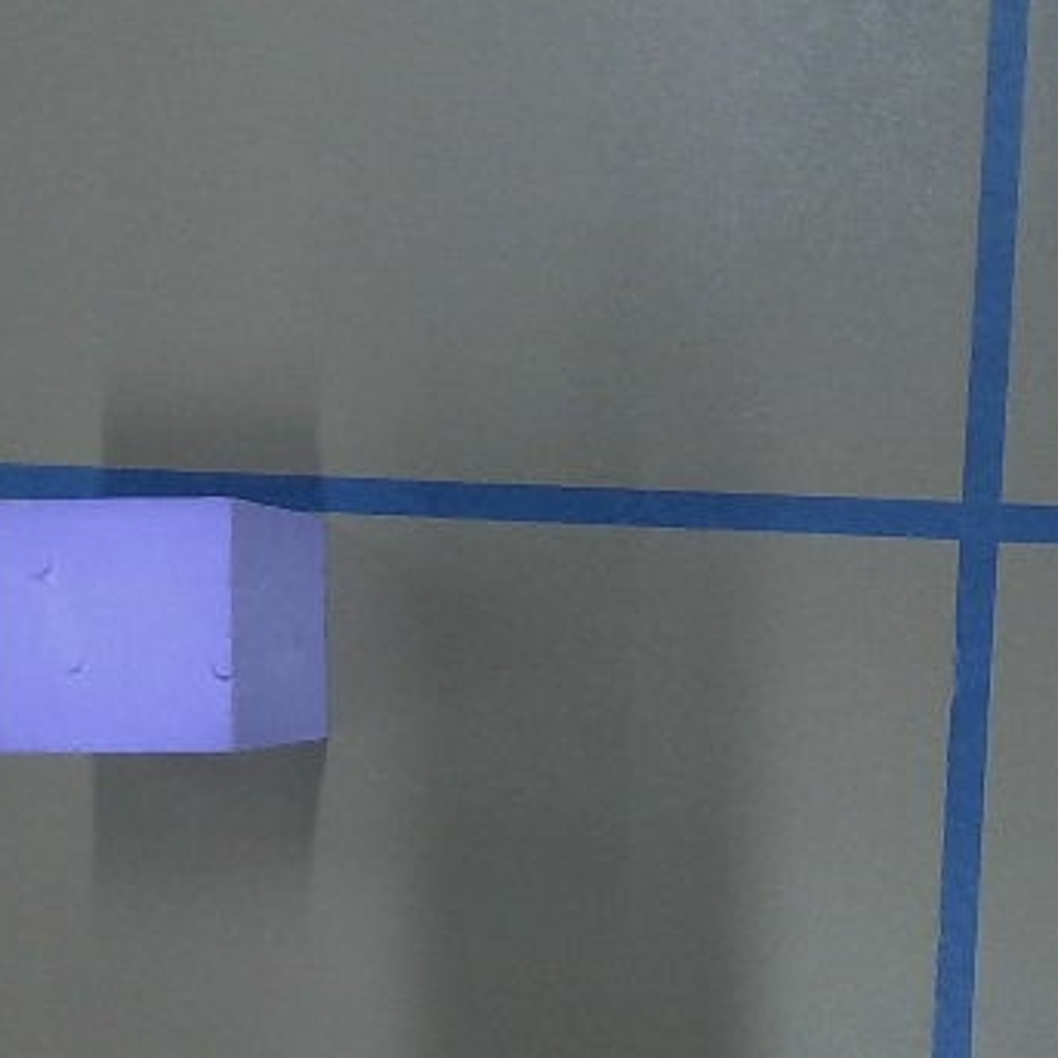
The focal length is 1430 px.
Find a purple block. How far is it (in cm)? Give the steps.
Pixel: (158, 624)
Edge pixels: (157, 501), (157, 751)
Span in pixels = 751 - 501 = 250 px
Actual span ≈ 5.9 cm
Depth = focal length × actual span / span in pixels = 1430 × 5.9 / 250 = 33.7 cm
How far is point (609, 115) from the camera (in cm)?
38.8
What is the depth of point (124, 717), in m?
0.336
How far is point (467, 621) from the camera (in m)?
0.389
